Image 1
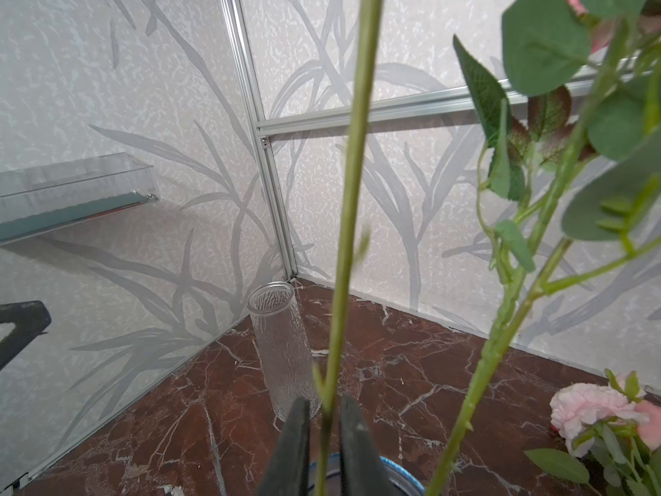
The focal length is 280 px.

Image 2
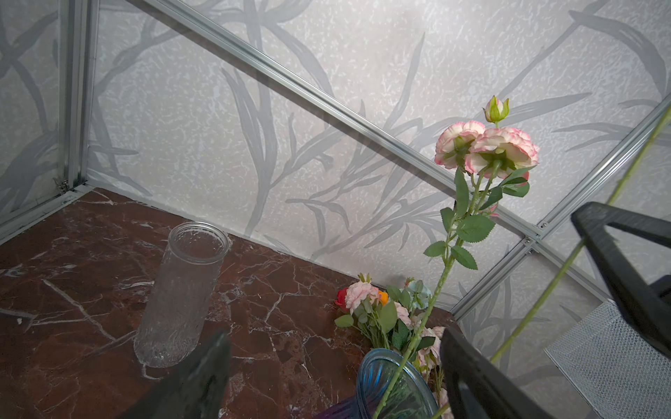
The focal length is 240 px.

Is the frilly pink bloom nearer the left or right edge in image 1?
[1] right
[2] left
1
